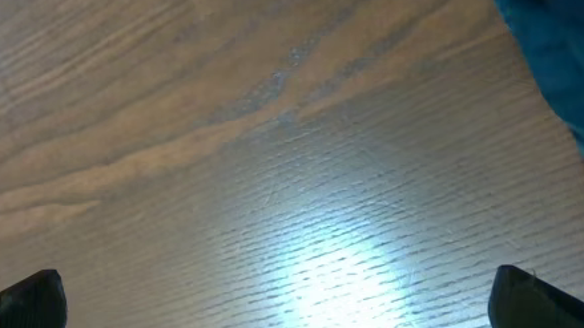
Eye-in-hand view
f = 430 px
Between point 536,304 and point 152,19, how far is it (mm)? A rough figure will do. 222 millimetres
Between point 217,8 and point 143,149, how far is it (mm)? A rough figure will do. 94 millimetres
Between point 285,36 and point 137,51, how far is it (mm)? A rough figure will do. 87 millimetres
